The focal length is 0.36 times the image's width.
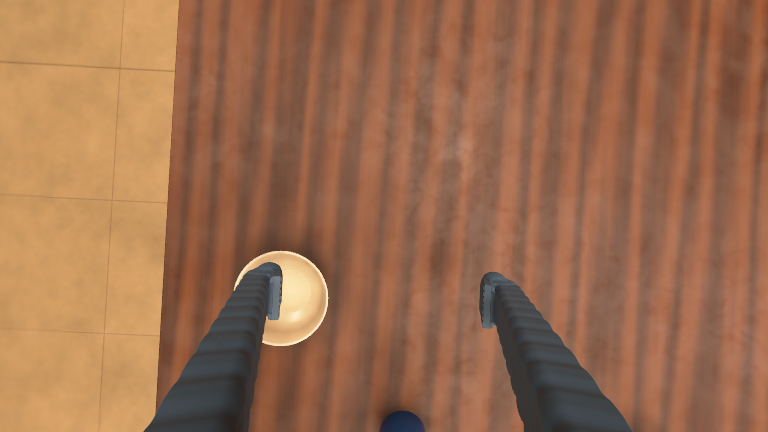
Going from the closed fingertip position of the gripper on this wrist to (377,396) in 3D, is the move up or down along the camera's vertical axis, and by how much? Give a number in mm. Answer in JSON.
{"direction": "down", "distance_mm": 160}

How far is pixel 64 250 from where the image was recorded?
1222 millimetres

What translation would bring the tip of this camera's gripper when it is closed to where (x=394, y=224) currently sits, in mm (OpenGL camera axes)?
(16, 63, -93)

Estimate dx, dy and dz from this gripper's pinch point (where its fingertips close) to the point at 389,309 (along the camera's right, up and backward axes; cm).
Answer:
(0.9, -4.8, -9.1)

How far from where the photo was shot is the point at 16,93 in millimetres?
1227

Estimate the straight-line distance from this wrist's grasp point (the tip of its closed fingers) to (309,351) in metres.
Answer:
0.17

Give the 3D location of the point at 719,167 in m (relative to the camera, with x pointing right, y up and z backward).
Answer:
(0.445, 0.064, -0.392)

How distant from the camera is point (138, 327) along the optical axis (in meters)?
1.22

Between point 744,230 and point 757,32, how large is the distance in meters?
0.27

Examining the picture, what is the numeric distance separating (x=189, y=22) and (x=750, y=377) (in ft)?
2.86

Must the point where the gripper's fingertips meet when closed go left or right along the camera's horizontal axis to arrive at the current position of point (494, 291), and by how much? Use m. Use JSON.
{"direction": "right", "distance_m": 0.097}

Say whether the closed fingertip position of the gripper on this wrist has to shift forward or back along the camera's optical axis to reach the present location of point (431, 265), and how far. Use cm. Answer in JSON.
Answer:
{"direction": "forward", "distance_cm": 9.3}

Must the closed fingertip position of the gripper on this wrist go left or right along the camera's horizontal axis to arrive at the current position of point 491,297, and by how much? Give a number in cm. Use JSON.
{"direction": "right", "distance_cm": 9.5}

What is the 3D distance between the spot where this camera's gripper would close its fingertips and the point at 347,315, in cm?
11.5

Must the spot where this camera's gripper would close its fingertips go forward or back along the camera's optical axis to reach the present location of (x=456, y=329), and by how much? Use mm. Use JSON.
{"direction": "forward", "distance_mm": 92}

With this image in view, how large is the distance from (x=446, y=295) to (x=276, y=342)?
0.21 metres

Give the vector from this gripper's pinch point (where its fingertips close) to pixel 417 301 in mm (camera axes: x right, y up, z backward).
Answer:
(46, -37, -92)

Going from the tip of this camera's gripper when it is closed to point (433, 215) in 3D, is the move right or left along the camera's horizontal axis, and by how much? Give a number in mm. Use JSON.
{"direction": "right", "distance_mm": 67}

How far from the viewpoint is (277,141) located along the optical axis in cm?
38.6

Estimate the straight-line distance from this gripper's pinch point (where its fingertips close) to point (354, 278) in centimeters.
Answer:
9.8
